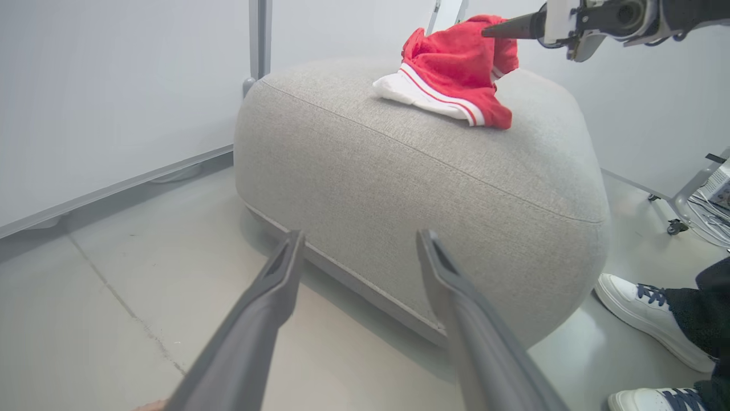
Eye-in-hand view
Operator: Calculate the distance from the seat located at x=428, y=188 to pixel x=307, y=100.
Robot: Straight line: 8.1 inches.
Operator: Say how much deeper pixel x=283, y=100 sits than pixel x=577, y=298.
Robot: 3.8 inches farther.
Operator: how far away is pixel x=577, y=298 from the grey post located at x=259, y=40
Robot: It comes to 31.7 inches.
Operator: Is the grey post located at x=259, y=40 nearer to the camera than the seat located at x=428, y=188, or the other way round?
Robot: The seat, it seems.
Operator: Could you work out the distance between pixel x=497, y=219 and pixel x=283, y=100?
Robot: Just about 12.5 inches.
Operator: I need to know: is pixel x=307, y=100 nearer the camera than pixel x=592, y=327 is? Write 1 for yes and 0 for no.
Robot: 1
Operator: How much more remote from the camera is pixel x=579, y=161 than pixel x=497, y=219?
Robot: Around 2.4 inches, I think.
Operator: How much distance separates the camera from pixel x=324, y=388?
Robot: Pixel x=324, y=388 sits about 15.9 inches away.
